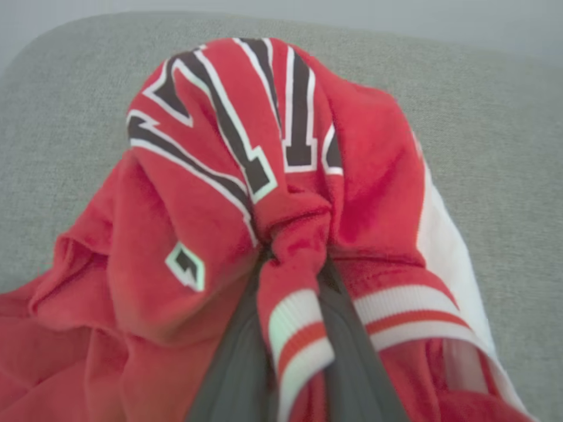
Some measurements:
Is the surface at (413,82) nearer the camera than the surface at (445,149) is? Answer in JSON. -> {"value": false}
distance camera the surface at (49,180)
(in millimetres) Answer in JSON. -> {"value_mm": 169}
How far off is the surface at (122,102) from whoever took this picture? (in millimetres) Answer in JSON. -> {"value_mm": 192}
camera to the surface at (35,94) longer than camera to the surface at (521,169)? Answer in JSON. -> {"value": true}
Any idea how far the surface at (445,149) is from the surface at (49,180)? (in millimetres) Answer in JSON. -> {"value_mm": 238}
Estimate how far from the lens the surface at (7,224) is. (in millimetres) Answer in JSON. -> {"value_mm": 160}
